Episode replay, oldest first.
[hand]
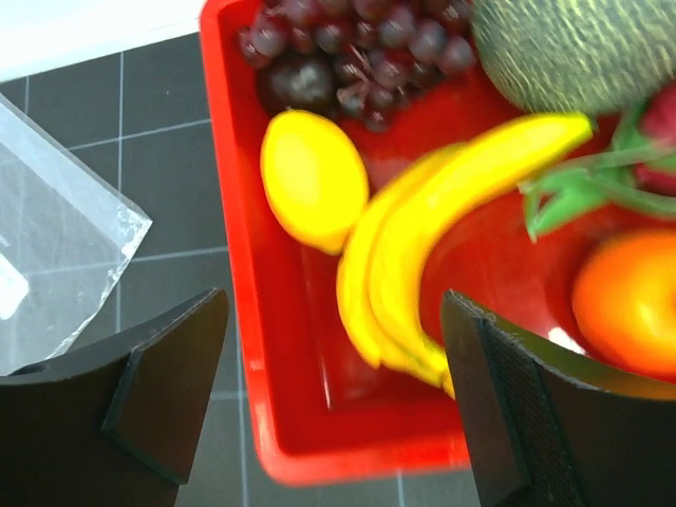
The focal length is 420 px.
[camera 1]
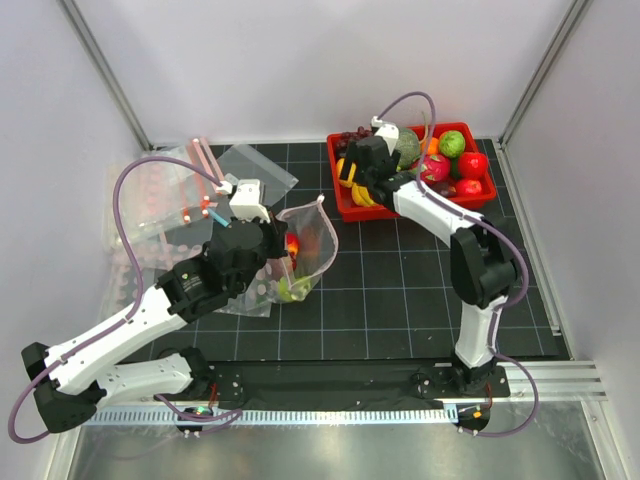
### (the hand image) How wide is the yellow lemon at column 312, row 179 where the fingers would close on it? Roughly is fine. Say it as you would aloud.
seven centimetres

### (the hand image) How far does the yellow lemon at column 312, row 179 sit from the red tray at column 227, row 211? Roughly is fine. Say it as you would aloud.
five centimetres

